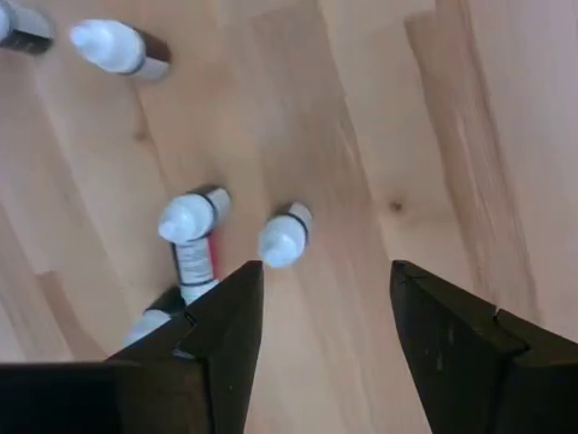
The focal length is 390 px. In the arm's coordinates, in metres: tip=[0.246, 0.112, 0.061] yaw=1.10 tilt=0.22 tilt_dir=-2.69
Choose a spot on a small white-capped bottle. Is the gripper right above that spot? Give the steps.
Small white-capped bottle: pixel (127, 52)
Spot straight below the gripper: (347, 221)
Error right in the image ~ -0.079 m
Error up in the image ~ 0.067 m
Image right, in the arm's axes = (cos(yaw), sin(yaw)) = (cos(1.10), sin(1.10)) = (0.454, 0.891)
Image up, in the arm's axes = (-sin(yaw), cos(yaw)) = (-0.891, 0.454)
Move = error right * image right + error up * image up = -0.079 * (0.454, 0.891) + 0.067 * (-0.891, 0.454) = (-0.096, -0.040) m
New position = tip + move = (0.246, 0.112) + (-0.096, -0.040) = (0.150, 0.072) m
Distance to move = sqrt((-0.096)**2 + (-0.040)**2) = 0.104 m
Lined up (within 0.02 m)? 0.104 >= 0.02, so no
